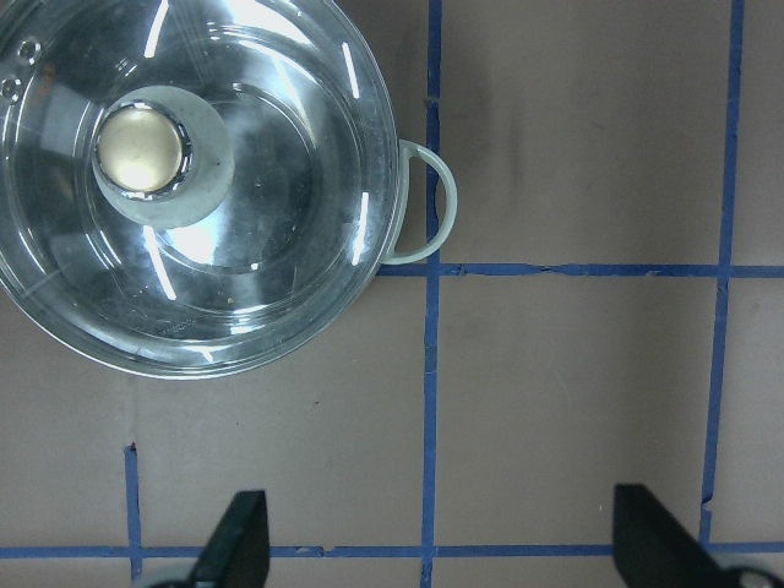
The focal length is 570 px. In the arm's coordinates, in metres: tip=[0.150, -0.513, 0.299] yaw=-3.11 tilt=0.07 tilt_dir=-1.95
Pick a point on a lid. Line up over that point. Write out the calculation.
Lid: pixel (200, 147)
Spot straight below the gripper: (403, 353)
Gap right in the image ≈ -0.099 m
Gap up in the image ≈ 0.124 m
Image right, in the arm's axes = (cos(yaw), sin(yaw)) = (cos(-3.11), sin(-3.11)) = (-1.000, -0.032)
Image up, in the arm's axes = (-sin(yaw), cos(yaw)) = (0.032, -1.000)
Move = gap right · image right + gap up · image up = -0.099 · (-1.000, -0.032) + 0.124 · (0.032, -1.000) = (0.103, -0.121) m
Goal = tip + move = (0.150, -0.513) + (0.103, -0.121) = (0.253, -0.634) m
Distance to move = √(0.103² + (-0.121)²) = 0.159 m
Lined up already (within 0.02 m)? 0.159 ≥ 0.02, so no
